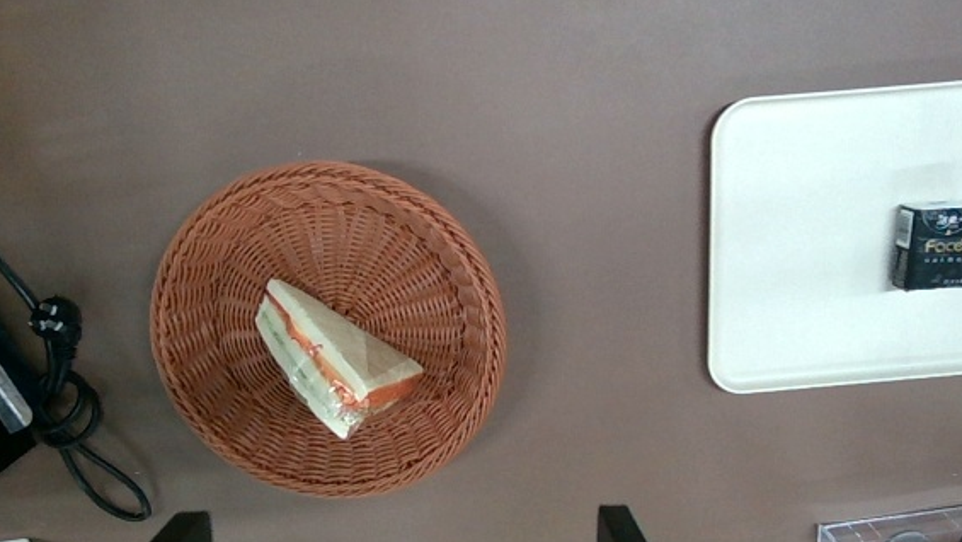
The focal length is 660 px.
Q: To centre the small black box at <933, 246> by trimming the frame, which side should I trim, left or right?
A: left
Q: If the small black box at <933, 246> and the reddish-brown woven basket at <223, 239> were each laid flat in a case, which would need the longer case, the small black box at <933, 246> or the reddish-brown woven basket at <223, 239>?
A: the reddish-brown woven basket
Q: If the sandwich had to be moved to sit on the centre marker, should it go right or left?
A: right
Q: With sorted(objs, key=lambda o: o.x), would the small black box at <933, 246> appear after or before a detection at the image's centre column?
A: after
